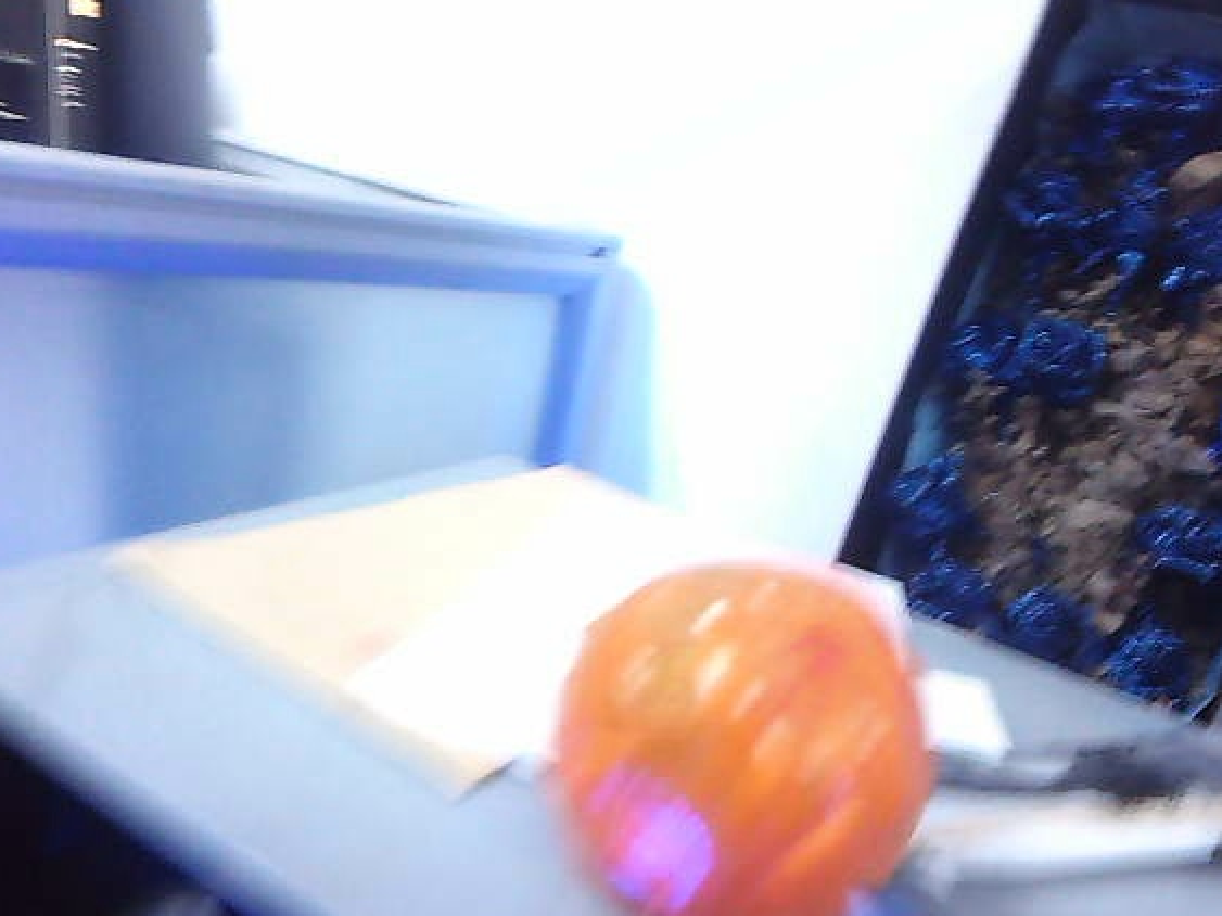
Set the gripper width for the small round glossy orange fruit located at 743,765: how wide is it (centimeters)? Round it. Roughly 7 centimeters.
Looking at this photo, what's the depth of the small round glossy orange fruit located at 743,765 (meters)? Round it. The camera is 0.18 meters from the small round glossy orange fruit located at 743,765.
